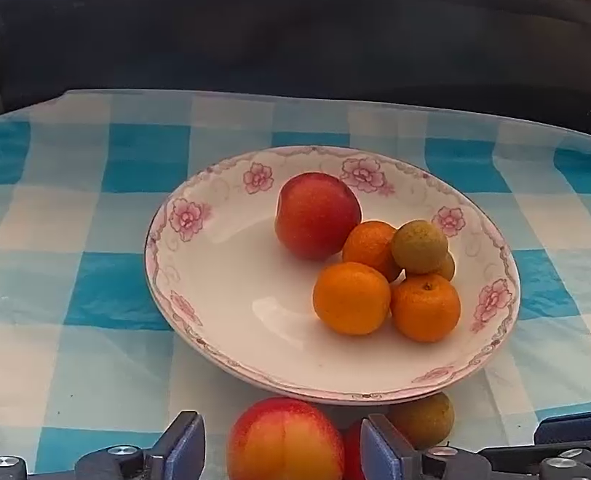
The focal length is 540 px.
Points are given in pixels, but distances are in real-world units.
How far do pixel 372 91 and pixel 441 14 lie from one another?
0.254 feet

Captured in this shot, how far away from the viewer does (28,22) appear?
309 mm

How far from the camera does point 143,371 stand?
0.784 feet

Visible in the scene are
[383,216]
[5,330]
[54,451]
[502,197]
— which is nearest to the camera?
[54,451]

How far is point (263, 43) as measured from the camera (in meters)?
0.35

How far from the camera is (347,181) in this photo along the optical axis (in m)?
0.34

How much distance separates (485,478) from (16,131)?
362 mm

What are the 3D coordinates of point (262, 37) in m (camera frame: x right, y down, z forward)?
(-0.022, -0.137, 0.348)

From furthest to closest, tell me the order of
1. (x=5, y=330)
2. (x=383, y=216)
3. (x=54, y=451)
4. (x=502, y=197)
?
1. (x=502, y=197)
2. (x=383, y=216)
3. (x=5, y=330)
4. (x=54, y=451)

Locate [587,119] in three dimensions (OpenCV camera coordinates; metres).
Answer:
(0.255, -0.111, 0.422)

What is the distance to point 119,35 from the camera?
33.0cm

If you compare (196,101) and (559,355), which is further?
(196,101)

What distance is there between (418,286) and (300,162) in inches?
4.78

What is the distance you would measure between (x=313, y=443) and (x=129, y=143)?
259mm

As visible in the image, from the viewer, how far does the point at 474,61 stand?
377 mm

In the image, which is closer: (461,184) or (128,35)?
(128,35)

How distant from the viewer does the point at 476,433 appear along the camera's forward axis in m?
0.23

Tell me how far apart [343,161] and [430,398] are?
0.17 meters

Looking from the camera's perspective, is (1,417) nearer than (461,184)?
Yes

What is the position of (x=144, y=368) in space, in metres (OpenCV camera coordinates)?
(-0.070, 0.059, 0.241)

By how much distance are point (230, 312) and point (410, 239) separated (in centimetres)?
9.3

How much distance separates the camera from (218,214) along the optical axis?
30.5 cm

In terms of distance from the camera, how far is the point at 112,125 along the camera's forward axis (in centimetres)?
35.7
